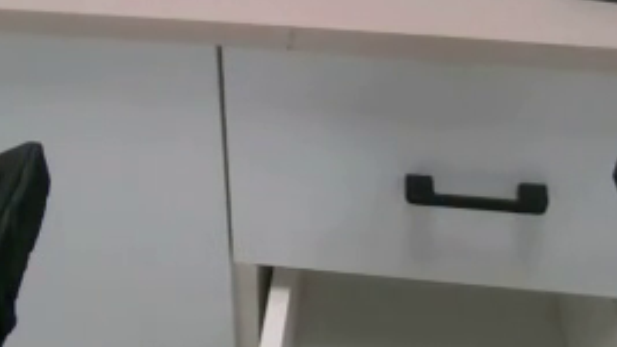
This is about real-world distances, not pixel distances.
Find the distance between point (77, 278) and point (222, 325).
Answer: Around 13.7 cm.
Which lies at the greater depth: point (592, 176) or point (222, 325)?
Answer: Point (222, 325).
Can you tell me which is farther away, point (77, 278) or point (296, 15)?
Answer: Point (77, 278).
